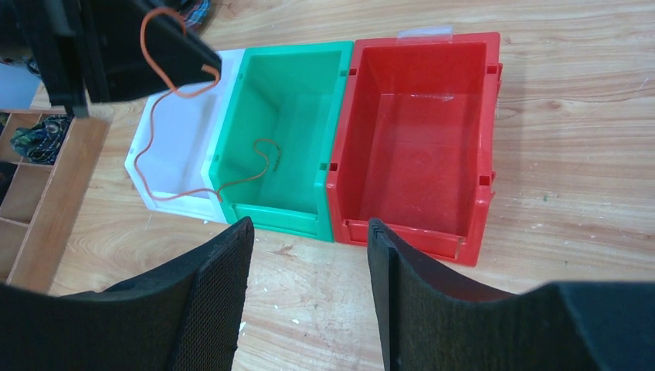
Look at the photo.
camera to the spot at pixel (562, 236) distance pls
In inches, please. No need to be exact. About 11 in
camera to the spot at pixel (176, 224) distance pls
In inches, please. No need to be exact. About 16 in
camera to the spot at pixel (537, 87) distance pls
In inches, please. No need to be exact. About 12 in
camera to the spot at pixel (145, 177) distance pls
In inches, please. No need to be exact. About 15 in
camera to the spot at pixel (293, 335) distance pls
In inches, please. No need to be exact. About 13 in
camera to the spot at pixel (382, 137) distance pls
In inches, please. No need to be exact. About 14 in
